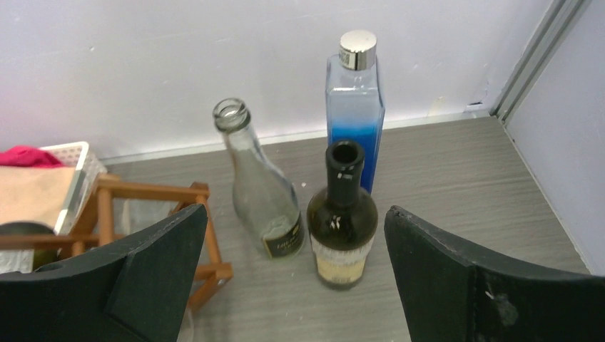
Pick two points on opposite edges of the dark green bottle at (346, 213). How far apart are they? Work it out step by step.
Real span ~ 6.9 cm
Endpoints: (307, 221), (376, 208)
Apparent span = sqrt((376 - 307)**2 + (221 - 208)**2) = 70 px
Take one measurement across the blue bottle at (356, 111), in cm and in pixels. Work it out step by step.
Real span ~ 5.7 cm
Endpoints: (327, 113), (384, 110)
Apparent span = sqrt((384 - 327)**2 + (113 - 110)**2) = 57 px
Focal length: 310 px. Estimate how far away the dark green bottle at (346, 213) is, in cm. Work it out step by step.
Depth = focal length * real span / apparent span = 310 * 6.9 / 70 = 30.6 cm
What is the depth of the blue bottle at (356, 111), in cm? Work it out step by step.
Depth = focal length * real span / apparent span = 310 * 5.7 / 57 = 31.0 cm
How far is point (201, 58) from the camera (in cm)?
49.1
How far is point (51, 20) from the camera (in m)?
0.424
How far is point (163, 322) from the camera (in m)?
0.105
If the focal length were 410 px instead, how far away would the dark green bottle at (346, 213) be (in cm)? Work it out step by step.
Depth = focal length * real span / apparent span = 410 * 6.9 / 70 = 40.4 cm
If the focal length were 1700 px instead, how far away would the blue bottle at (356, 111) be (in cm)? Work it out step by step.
Depth = focal length * real span / apparent span = 1700 * 5.7 / 57 = 170.0 cm
